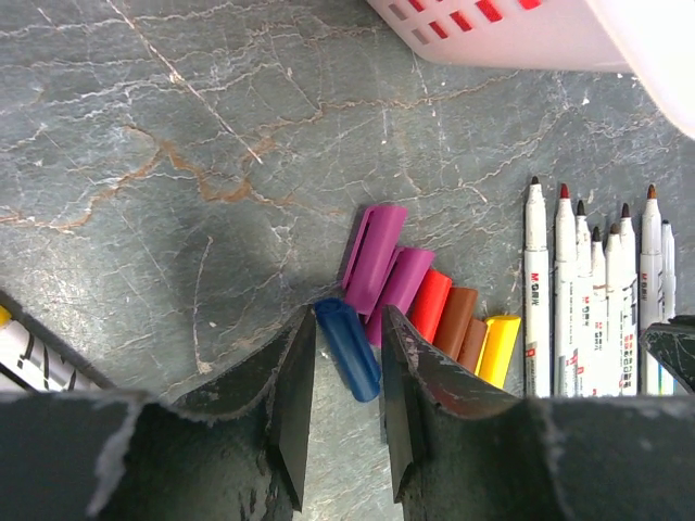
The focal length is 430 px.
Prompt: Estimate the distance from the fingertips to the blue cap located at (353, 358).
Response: about 1.8 cm

